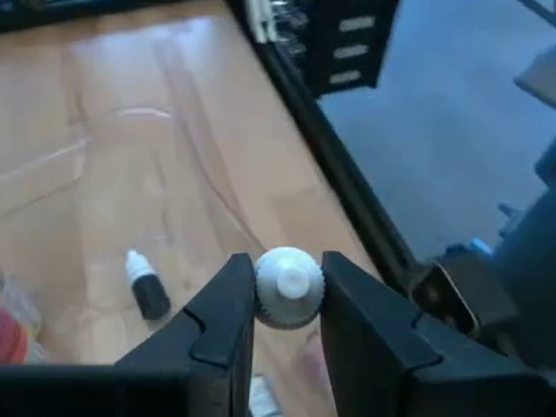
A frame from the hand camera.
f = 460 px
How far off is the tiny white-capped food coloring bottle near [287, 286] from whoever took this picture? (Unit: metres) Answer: 0.096 m
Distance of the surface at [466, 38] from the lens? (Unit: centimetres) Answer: 193.2 cm
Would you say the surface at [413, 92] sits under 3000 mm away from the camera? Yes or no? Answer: yes
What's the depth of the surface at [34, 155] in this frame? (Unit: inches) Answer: 14.4 in
